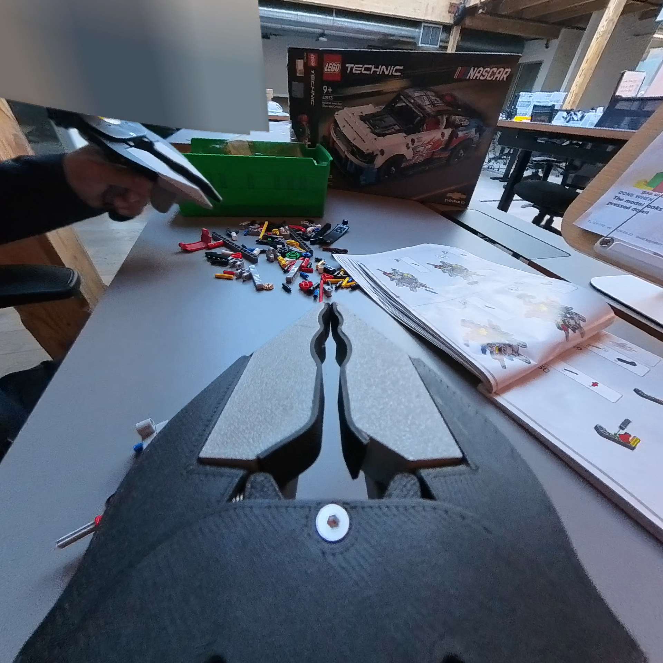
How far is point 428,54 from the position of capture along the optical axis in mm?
534

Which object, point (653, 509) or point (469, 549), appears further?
point (653, 509)

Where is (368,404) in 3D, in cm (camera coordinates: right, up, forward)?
(1.0, -2.1, 7.9)

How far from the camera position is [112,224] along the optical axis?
7.503ft

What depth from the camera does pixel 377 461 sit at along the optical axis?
0.225 ft

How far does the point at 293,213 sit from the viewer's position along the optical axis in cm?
54.1

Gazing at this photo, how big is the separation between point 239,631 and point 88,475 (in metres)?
0.191

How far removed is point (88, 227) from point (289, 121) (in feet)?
7.841

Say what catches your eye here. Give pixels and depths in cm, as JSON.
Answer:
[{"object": "worktop", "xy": [161, 340], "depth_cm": 26.0}]

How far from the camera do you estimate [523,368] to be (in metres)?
0.236

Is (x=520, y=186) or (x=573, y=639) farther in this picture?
(x=520, y=186)

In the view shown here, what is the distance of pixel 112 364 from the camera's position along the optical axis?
23.5cm

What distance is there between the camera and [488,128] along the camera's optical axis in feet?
1.871

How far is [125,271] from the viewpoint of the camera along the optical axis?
0.354 metres

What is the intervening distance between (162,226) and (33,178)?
162 mm

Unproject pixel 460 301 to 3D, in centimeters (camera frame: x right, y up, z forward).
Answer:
(14.9, 3.4, 32.1)

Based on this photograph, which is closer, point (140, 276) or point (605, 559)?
point (605, 559)

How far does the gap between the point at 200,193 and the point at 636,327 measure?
0.547 metres
